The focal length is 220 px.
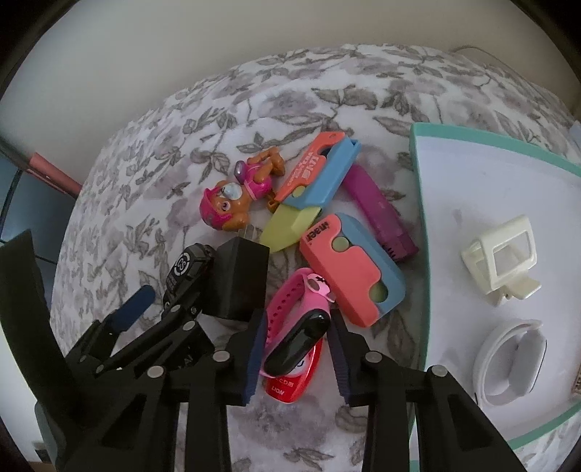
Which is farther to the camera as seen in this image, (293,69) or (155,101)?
(155,101)

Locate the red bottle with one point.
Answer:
[291, 378]

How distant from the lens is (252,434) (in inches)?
5.11

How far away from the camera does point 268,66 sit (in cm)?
26.4

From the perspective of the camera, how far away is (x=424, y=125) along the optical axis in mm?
124

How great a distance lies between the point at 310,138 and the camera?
0.188m

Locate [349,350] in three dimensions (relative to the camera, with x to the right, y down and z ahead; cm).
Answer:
(2.2, 3.8, 8.2)

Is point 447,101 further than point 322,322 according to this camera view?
Yes

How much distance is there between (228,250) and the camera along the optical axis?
0.135 meters

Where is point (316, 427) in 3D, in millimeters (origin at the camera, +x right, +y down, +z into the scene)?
(15, 117, 121)

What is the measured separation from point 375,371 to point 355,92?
24.4 centimetres

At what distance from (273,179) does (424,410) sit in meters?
0.184

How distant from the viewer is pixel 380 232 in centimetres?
13.7

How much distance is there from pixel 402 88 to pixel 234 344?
280 mm

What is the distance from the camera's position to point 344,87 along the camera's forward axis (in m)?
0.197

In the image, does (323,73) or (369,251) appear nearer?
(369,251)

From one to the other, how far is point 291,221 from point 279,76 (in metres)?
0.254

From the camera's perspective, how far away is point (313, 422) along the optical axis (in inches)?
4.81
